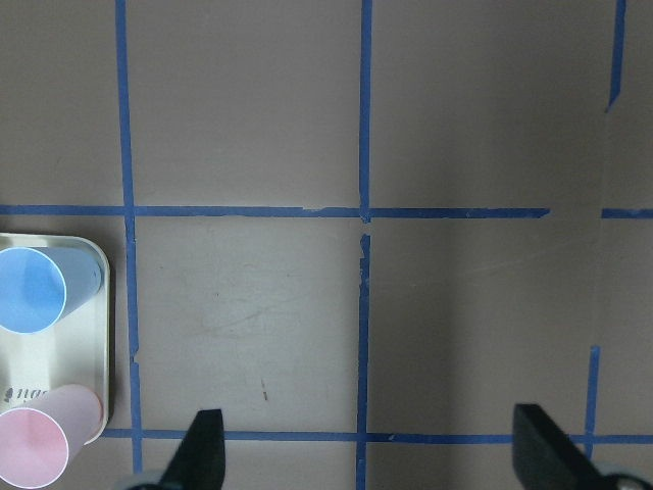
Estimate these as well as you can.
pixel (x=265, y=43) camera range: 0.465 m.
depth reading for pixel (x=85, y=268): 0.450 m.
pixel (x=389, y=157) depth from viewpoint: 0.475 m.
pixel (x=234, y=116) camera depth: 0.473 m.
